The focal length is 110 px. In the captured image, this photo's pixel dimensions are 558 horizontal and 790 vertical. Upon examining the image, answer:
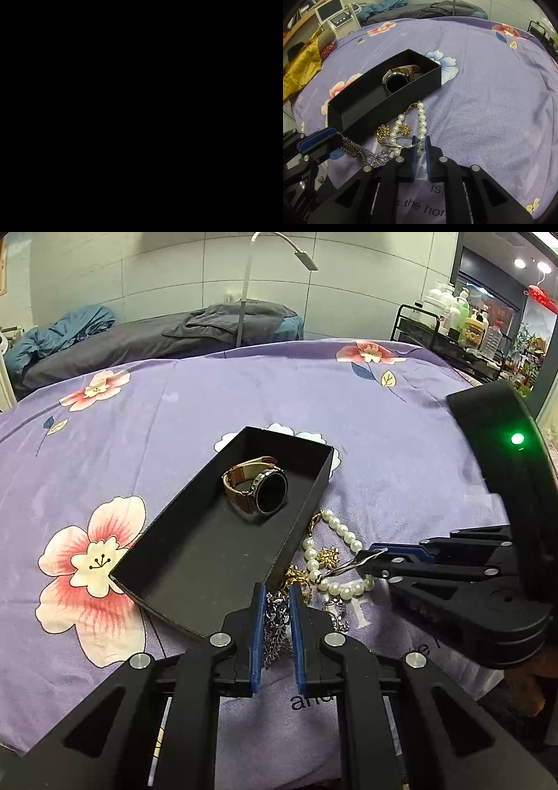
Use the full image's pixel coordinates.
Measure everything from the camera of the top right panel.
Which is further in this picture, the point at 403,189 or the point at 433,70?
the point at 433,70

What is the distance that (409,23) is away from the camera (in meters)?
0.371

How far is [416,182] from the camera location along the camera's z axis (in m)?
0.109

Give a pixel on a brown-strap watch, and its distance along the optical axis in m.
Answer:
(397, 81), 0.160 m

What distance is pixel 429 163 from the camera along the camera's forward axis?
3.04 inches

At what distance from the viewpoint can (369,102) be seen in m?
0.182

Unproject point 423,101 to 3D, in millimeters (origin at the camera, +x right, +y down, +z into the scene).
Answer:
(5, -16, 161)

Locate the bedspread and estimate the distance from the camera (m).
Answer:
[489,103], 0.136 m

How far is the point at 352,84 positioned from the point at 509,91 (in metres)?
0.287

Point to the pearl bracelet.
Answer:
[422,127]

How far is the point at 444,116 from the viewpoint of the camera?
0.141 meters

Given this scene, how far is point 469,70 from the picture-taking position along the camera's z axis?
0.175 meters

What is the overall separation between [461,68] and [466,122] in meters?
0.112

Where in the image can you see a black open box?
[365,110]

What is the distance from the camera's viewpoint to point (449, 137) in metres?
0.127

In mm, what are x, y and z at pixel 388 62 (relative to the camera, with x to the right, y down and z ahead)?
(-61, -93, 179)

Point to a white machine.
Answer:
(334, 15)

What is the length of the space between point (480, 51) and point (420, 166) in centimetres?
27.9

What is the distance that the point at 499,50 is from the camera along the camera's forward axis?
0.630 ft

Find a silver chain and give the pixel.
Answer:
(355, 148)

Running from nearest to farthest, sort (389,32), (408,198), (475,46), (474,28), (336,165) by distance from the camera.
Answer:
(408,198), (336,165), (475,46), (474,28), (389,32)

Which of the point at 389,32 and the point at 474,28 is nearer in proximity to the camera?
the point at 474,28

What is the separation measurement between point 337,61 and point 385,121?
0.435 meters
